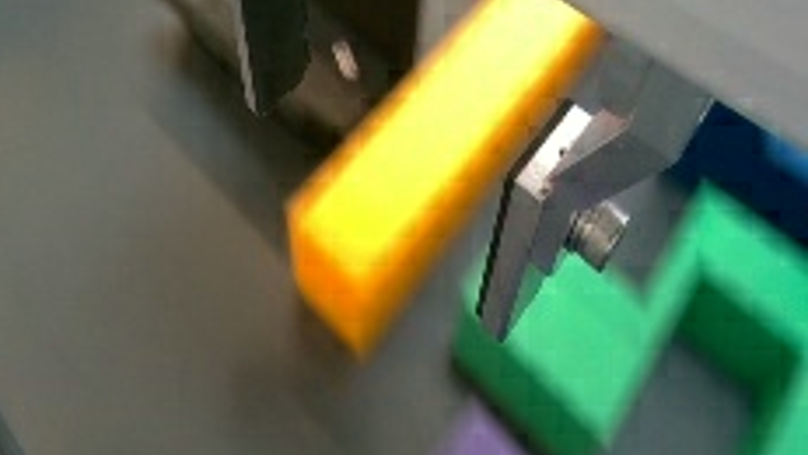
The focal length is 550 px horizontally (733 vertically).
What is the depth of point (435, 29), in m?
0.309
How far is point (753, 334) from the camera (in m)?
0.204
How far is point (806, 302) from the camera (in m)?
0.200
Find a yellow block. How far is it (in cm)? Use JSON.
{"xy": [372, 225], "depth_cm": 20.5}
